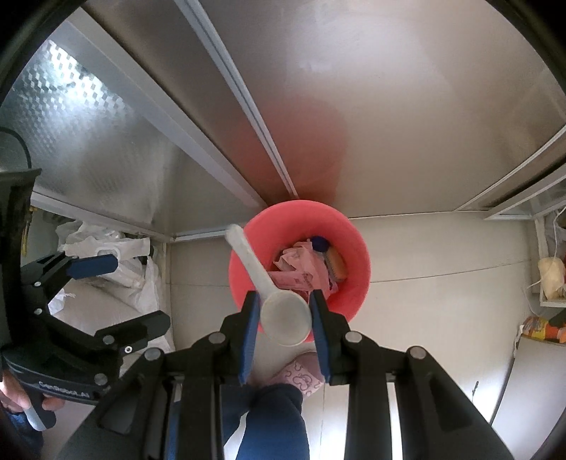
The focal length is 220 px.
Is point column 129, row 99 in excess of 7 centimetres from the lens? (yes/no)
Yes.
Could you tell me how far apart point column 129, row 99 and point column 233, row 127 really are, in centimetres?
They're about 8.9 centimetres apart.
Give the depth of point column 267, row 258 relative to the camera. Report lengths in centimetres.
Roughly 42.7 centimetres from the viewpoint.
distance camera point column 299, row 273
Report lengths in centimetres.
Somewhere near 41.0 centimetres.
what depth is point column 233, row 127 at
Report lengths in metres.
It's about 0.155 metres away.
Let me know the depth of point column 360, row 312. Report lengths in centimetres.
46.6 centimetres from the camera.
